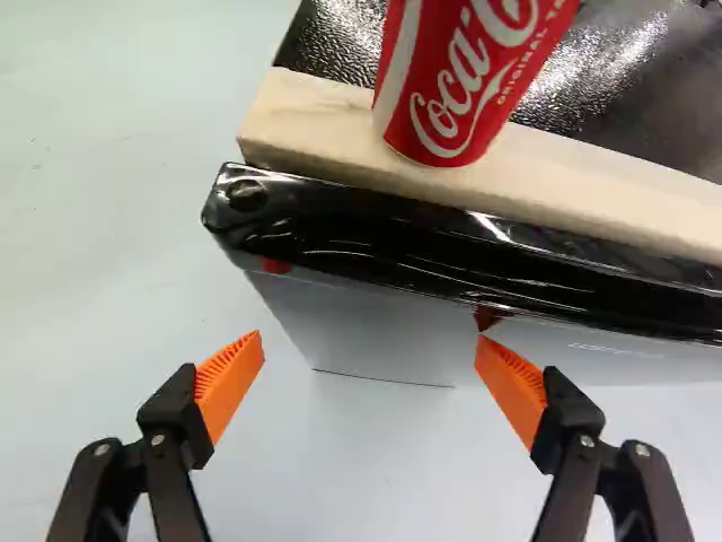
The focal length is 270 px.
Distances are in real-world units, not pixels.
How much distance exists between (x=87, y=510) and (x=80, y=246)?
114.0cm

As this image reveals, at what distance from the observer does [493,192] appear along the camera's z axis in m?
0.13

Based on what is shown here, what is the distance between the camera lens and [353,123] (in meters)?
0.14

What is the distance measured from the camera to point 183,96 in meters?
1.12

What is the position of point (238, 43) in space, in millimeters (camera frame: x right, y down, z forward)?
(-664, -1190, 1304)

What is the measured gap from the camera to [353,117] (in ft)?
0.45

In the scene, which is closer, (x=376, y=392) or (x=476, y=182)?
(x=476, y=182)

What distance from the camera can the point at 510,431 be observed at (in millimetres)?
848

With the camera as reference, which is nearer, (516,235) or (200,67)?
(516,235)

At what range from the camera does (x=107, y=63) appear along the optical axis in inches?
44.44

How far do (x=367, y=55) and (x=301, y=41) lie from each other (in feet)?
0.13

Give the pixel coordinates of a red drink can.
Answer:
(456,85)

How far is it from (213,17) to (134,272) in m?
1.45

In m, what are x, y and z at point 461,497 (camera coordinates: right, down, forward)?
(0.255, 0.609, 0.761)

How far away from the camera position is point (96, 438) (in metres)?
0.66

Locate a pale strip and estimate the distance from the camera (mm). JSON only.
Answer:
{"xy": [599, 175], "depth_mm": 143}

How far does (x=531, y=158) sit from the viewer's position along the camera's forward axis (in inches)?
5.54

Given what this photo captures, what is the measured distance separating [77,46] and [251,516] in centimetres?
202.8
